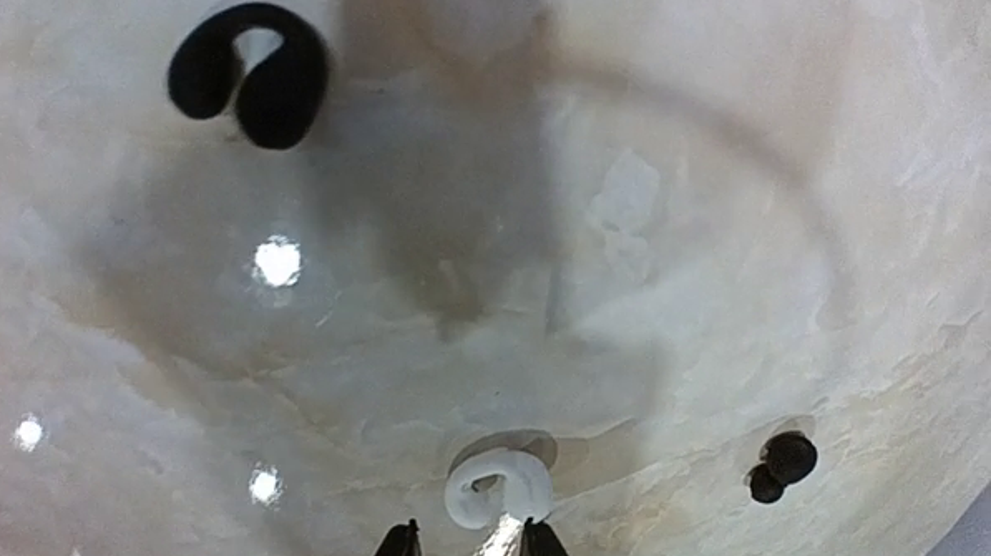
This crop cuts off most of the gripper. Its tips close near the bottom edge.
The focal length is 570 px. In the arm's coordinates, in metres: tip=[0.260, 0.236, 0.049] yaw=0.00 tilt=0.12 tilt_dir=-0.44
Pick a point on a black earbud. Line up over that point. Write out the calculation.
Black earbud: at (284, 88)
Going straight down, the gripper lands at: (446, 399)
Offset right in the image ≈ -0.026 m
Offset up in the image ≈ 0.074 m
Image right, in the arm's axes = (cos(yaw), sin(yaw)) = (cos(0.00), sin(0.00)) = (1.000, 0.000)
Image up, in the arm's axes = (-sin(yaw), cos(yaw)) = (0.000, 1.000)
Move = offset right * image right + offset up * image up = -0.026 * (1.000, 0.000) + 0.074 * (0.000, 1.000) = (-0.026, 0.074) m
Goal = tip + move = (0.260, 0.236) + (-0.026, 0.074) = (0.234, 0.310) m
Distance to move = sqrt((-0.026)^2 + 0.074^2) = 0.078 m
Lined up before the move (within 0.02 m)? 0.078 >= 0.02, so no
